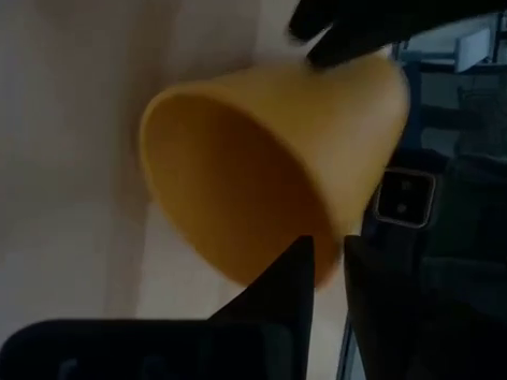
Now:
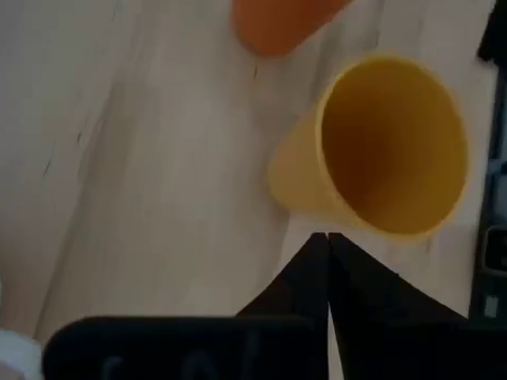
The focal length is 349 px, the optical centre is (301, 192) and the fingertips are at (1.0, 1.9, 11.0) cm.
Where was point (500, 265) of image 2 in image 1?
[395, 213]
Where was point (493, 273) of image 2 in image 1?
[387, 220]
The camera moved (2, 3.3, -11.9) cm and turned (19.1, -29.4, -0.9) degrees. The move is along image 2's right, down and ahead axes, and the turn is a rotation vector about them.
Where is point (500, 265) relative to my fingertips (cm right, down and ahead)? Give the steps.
Match in image 1: (395, 213)
Lens distortion: small
Corrected for the turn = (395, 213) rotated by (-19.1, 29.4, 0.9) degrees = (670, 377)
Shift in x = 670 - 500 = 170 px
Pixels from centre = 670 - 301 = 369 px
Depth = (focal length · move right - pixels from centre · move ahead) / shift = (349 · 2 - 369 · (-11.9)) / 170 = (698 - (-4391.1)) / 170 = 5089.1 / 170 = 29.9 cm
Right of the camera ≈ 17.2 cm
Down from the camera ≈ 6.3 cm
From the fingertips = (right, down, depth) - fingertips = (17.2, 6.3, 29.9) - (1.0, 1.9, 11.0) = (16.2, 4.4, 18.9) cm
If I closed now, would that point be between the fingertips? no
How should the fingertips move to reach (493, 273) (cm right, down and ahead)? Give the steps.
Match in image 1: (387, 220)
Lens distortion: small
Corrected for the turn = (387, 220) rotated by (-19.1, 29.4, 0.9) degrees = (656, 387)
Shift in x = 656 - 493 = 163 px
Pixels from centre = 656 - 301 = 355 px
Depth = (focal length · move right - pixels from centre · move ahead) / shift = (349 · 2 - 355 · (-11.9)) / 163 = (698 - (-4224.5)) / 163 = 4922.5 / 163 = 30.2 cm
Right of the camera ≈ 16.8 cm
Down from the camera ≈ 7.1 cm
From the fingertips = (right, down, depth) - fingertips = (16.8, 7.1, 30.2) - (1.0, 1.9, 11.0) = (15.8, 5.2, 19.2) cm
If I closed now, would that point be between the fingertips? no
